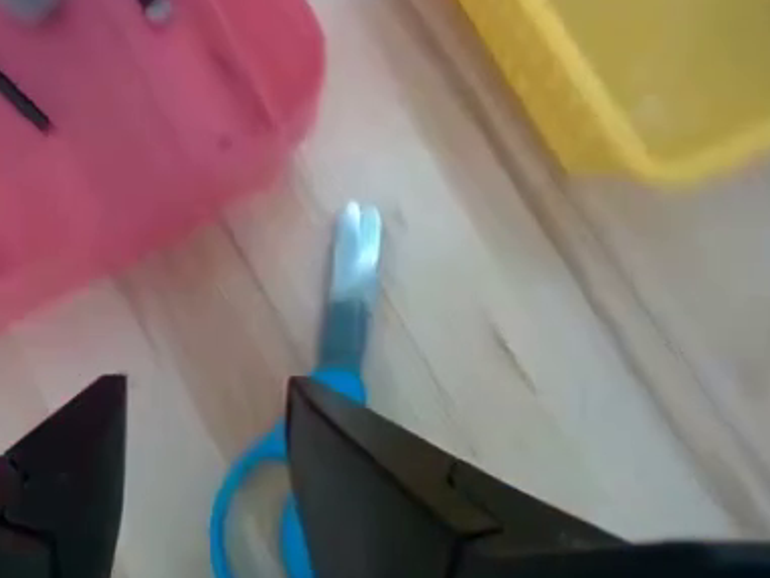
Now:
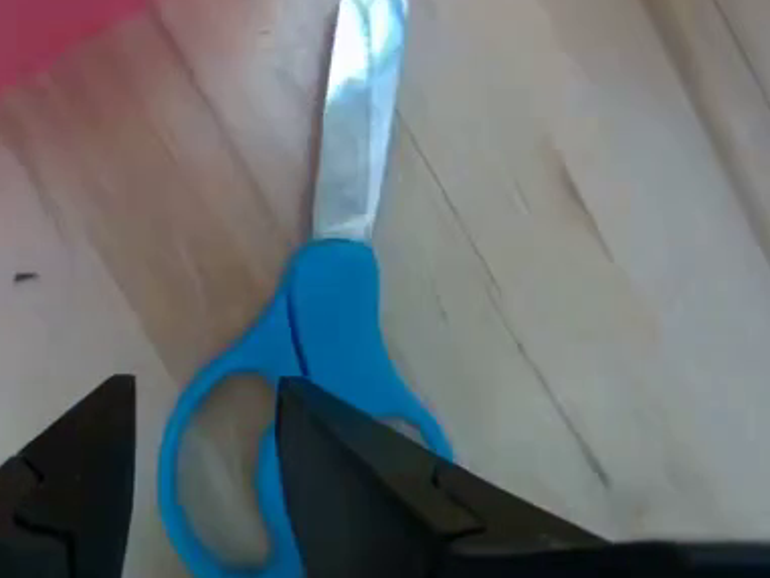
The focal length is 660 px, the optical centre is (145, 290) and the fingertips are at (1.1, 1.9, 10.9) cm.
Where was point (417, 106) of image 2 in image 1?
[396, 288]
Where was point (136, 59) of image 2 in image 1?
[211, 250]
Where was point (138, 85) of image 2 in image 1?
[212, 266]
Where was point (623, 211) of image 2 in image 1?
[541, 361]
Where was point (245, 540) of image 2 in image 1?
out of view
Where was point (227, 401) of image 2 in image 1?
[263, 483]
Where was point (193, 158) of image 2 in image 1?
[245, 311]
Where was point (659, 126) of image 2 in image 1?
[561, 304]
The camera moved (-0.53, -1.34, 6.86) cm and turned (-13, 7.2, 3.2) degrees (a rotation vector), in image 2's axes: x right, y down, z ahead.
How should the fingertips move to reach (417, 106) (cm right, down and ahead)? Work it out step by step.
Match in image 1: (396, 288)
Lens distortion: small
Corrected for the turn = (396, 288) rotated by (13, -7.2, -3.2) degrees = (306, 127)
Shift in x = 306 − 417 = -111 px
Pixels from centre = 306 − 145 = 161 px
Depth = (focal length × move right − pixels from centre × move ahead) / shift = (660 × (-0.53) − 161 × 6.86) / (-111) = (-349.8 − 1104.46) / (-111) = -1454.26 / (-111) = 13.1 cm
Right of the camera = (x − centre x) × depth / focal length = (417 − 145) × 13.1 / 660 = 5.4 cm
Down from the camera = (y − centre y) × depth / focal length = (106 − 290) × 13.1 / 660 = -3.7 cm
From the fingertips = (right, down, depth) − fingertips = (5.4, -3.7, 13.1) − (1.1, 1.9, 10.9) = (4.3, -5.6, 2.2) cm
Between the fingers? no
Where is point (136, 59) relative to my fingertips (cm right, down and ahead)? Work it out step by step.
Match in image 1: (211, 250)
Lens distortion: small
Corrected for the turn = (211, 250) rotated by (13, -7.2, -3.2) degrees = (122, 94)
Shift in y = 94 − 59 = 35 px
Pixels from centre = 94 − 290 = -196 px
Depth = (focal length × move down − pixels from centre × move ahead) / shift = (660 × (-1.34) − (-196) × 6.86) / 35 = (-884.4 − (-1344.56)) / 35 = 460.16 / 35 = 13.1 cm
Right of the camera = (x − centre x) × depth / focal length = (136 − 145) × 13.1 / 660 = -0.2 cm
Down from the camera = (y − centre y) × depth / focal length = (59 − 290) × 13.1 / 660 = -4.6 cm
From the fingertips = (right, down, depth) − fingertips = (-0.2, -4.6, 13.1) − (1.1, 1.9, 10.9) = (-1.3, -6.5, 2.2) cm
Between the fingers? no
